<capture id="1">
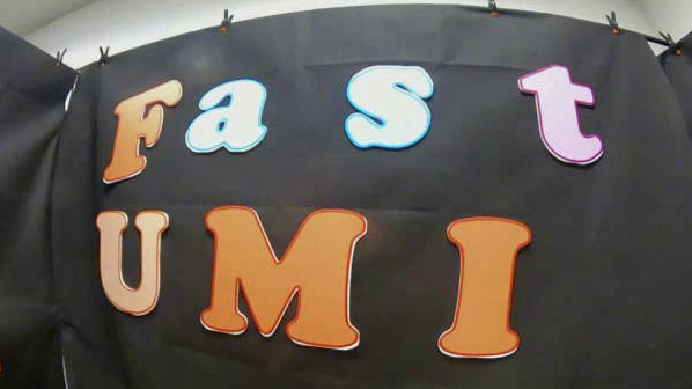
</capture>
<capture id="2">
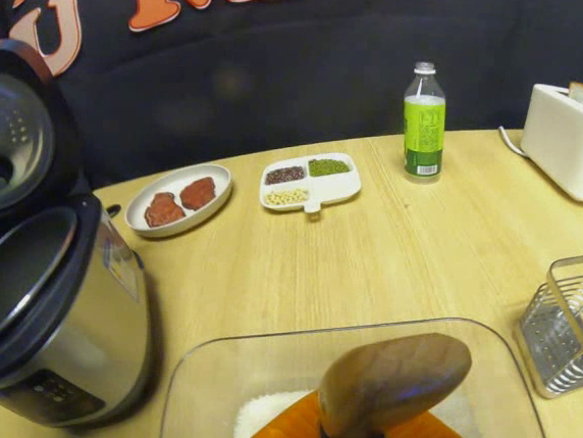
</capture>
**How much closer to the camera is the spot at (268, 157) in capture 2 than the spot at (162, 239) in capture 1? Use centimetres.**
11.6 centimetres

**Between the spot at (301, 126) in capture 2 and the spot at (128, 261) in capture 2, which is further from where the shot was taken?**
The spot at (301, 126) in capture 2

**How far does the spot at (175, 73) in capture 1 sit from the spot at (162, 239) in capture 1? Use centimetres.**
52.1 centimetres

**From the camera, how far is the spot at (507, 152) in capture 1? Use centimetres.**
72.4 centimetres

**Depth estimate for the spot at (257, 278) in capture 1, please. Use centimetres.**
72.9 centimetres

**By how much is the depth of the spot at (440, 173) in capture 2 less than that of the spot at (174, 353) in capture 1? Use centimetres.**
22.7 centimetres

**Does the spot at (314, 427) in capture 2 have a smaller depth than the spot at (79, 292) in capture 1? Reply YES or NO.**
YES

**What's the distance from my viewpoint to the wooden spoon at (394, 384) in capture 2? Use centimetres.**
7.7 centimetres

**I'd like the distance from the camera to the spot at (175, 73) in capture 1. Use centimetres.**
91.9 centimetres

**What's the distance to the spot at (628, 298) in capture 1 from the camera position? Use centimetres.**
59.4 centimetres

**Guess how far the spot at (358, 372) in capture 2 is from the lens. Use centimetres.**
8.3 centimetres

